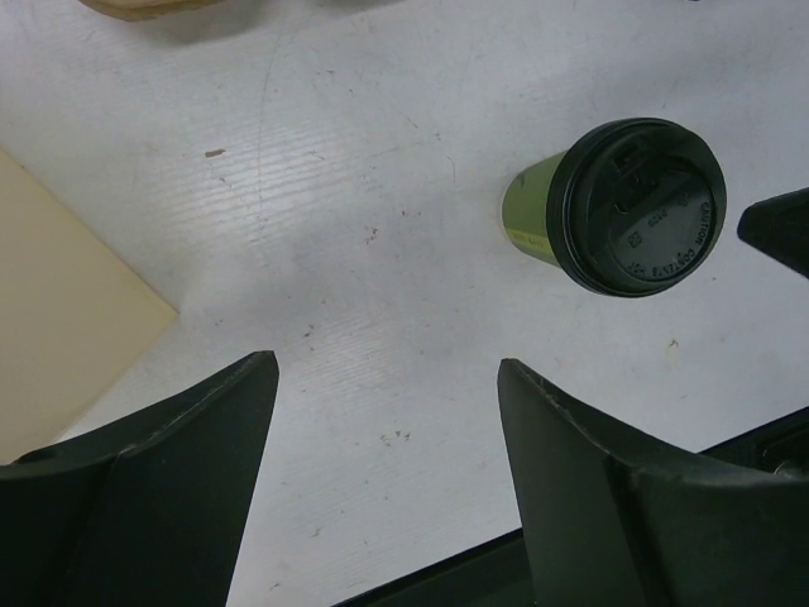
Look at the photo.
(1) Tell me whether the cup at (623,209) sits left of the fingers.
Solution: no
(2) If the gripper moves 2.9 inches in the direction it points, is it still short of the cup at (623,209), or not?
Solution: yes
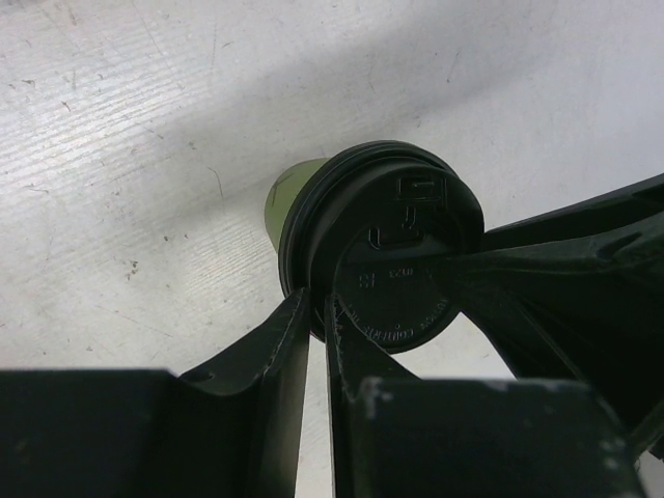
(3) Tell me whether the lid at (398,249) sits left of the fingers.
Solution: no
